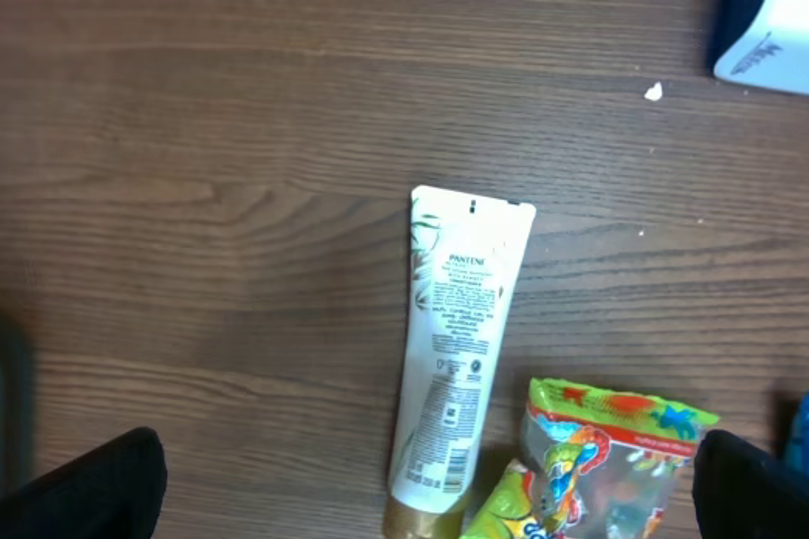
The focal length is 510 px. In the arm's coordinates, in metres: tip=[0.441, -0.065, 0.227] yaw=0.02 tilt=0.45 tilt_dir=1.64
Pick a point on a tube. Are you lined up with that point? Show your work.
Tube: pixel (470, 230)
Where the gripper would land: (427, 333)
Offset right in the image ≈ 0.026 m
Offset up in the image ≈ 0.062 m
Image right, in the arm's axes = (cos(yaw), sin(yaw)) = (cos(0.02), sin(0.02)) = (1.000, 0.020)
Image up, in the arm's axes = (-sin(yaw), cos(yaw)) = (-0.020, 1.000)
Move = offset right * image right + offset up * image up = 0.026 * (1.000, 0.020) + 0.062 * (-0.020, 1.000) = (0.025, 0.063) m
Target = tip + move = (0.441, -0.065) + (0.025, 0.063) = (0.466, -0.002) m
Distance to move = sqrt(0.025^2 + 0.063^2) = 0.068 m
Lined up (within 0.02 m)? 0.068 >= 0.02, so no
